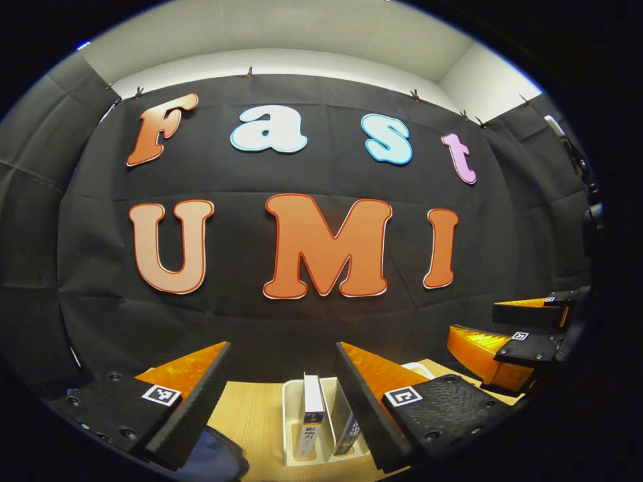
[request] In this picture, how far from the camera is point <191, 225>?
[reply] 53.1 cm
[request] What is the distance between the camera and point <224, 228>?
[reply] 55.0 cm
[request] Distance from point <271, 138> to point <195, 242>?
[reply] 42.7 cm
[request] Please report the distance between the lens and point <195, 242>.
[reply] 53.2 cm
